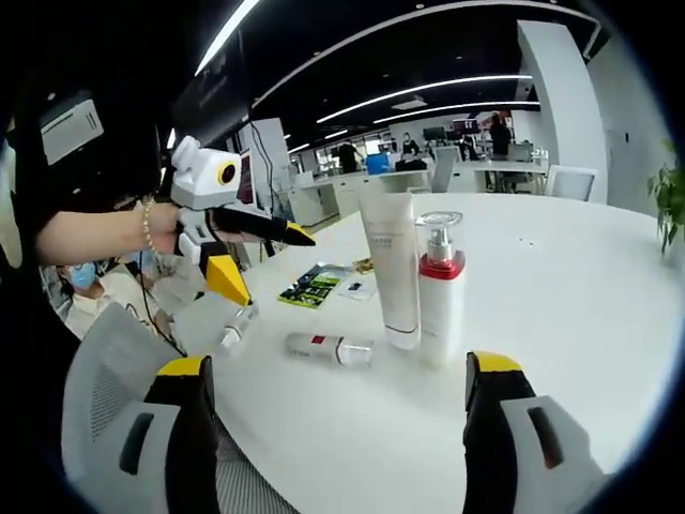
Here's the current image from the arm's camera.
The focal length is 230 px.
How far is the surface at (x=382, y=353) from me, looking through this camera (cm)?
26.6 cm from the camera.
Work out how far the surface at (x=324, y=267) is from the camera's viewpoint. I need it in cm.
54.1 cm from the camera.
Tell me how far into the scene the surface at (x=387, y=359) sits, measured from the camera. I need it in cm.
25.4 cm.
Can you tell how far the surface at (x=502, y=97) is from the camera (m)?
Around 3.528 m.
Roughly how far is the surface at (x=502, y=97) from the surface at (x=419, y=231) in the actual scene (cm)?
Close to 670.0 cm.
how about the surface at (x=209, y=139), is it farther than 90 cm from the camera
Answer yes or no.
no
